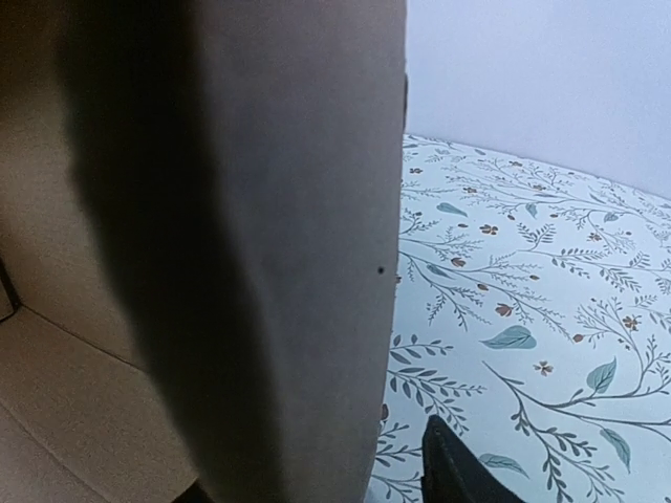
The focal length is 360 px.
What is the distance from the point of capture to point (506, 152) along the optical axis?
45.9cm

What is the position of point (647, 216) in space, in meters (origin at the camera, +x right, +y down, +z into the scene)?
(0.352, -0.038, 0.298)

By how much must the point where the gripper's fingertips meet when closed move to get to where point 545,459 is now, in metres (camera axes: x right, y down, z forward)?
(0.093, 0.042, 0.030)

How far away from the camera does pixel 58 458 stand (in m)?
0.128

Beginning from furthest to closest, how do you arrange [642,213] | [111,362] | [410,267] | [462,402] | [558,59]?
[558,59]
[642,213]
[410,267]
[111,362]
[462,402]

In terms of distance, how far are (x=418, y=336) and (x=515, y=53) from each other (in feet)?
1.337

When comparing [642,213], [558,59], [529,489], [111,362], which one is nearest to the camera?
[529,489]

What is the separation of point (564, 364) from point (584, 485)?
2.90 inches

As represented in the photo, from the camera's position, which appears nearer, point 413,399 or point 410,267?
point 413,399

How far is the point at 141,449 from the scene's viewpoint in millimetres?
140

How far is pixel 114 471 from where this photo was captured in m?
0.128

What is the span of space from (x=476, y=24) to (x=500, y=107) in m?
0.121

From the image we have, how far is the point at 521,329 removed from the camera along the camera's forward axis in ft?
0.631

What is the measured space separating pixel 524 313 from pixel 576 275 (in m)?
0.071

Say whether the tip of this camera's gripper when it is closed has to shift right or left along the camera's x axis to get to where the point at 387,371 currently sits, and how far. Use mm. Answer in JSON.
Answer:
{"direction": "right", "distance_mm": 25}

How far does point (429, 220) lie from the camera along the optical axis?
0.998 feet

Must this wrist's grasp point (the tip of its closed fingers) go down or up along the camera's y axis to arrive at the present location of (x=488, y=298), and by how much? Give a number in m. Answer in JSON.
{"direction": "up", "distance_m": 0.021}

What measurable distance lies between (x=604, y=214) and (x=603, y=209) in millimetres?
13

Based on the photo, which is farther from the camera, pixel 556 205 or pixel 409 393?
pixel 556 205

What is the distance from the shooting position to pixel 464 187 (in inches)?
14.22

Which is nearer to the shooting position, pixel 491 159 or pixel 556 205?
pixel 556 205

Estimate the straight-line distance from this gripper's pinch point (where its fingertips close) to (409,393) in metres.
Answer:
0.081

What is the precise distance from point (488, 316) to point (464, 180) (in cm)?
21.2

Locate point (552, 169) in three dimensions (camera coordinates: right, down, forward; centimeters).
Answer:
(28.4, -10.7, 40.6)

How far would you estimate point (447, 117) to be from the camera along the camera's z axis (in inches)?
19.23

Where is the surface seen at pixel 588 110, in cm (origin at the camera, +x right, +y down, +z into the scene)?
(32.7, -18.1, 36.1)

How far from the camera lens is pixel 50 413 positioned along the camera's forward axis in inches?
5.88
